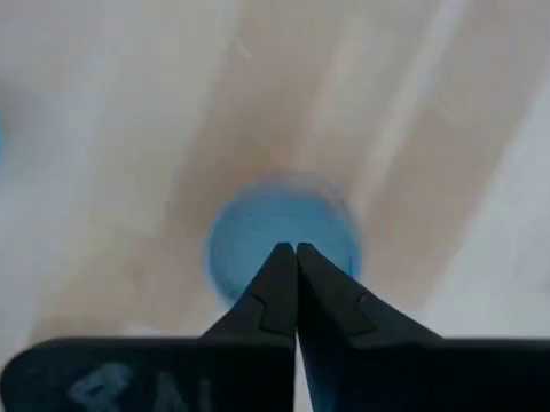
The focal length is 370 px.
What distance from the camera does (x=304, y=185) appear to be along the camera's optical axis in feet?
0.597

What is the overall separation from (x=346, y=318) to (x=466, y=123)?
150 millimetres

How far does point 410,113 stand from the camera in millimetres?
178

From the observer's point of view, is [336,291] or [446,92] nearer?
[336,291]

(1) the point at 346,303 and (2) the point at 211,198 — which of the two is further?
(2) the point at 211,198

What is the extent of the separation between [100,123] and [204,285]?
9.6cm

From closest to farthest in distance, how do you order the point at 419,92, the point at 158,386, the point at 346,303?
the point at 158,386 → the point at 346,303 → the point at 419,92

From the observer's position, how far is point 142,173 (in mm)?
180

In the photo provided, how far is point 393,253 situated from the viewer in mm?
188

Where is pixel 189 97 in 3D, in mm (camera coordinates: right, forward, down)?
(-41, 175, -52)

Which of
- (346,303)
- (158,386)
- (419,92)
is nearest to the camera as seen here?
(158,386)

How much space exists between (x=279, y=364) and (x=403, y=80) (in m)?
0.171

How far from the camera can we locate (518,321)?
0.193m

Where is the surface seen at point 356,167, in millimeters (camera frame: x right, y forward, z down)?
(39, 182, -19)

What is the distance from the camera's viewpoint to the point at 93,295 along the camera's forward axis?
0.188 meters

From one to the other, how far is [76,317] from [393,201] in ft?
0.571

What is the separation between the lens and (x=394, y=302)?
0.627ft

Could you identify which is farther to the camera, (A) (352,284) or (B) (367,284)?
(B) (367,284)

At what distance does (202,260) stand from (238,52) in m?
0.103

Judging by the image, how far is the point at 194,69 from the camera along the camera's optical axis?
17.4cm

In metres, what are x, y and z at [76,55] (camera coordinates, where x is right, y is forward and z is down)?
(-0.096, 0.171, -0.073)

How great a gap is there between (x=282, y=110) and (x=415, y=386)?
0.151m

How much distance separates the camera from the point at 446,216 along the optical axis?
18.6 cm
